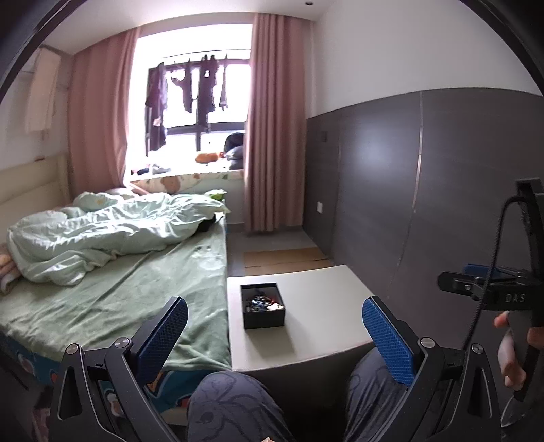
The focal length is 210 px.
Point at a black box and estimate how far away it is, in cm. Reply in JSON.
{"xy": [254, 320], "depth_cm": 46.1}
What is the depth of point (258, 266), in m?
1.57
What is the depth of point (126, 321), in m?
0.43
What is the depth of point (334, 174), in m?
1.45
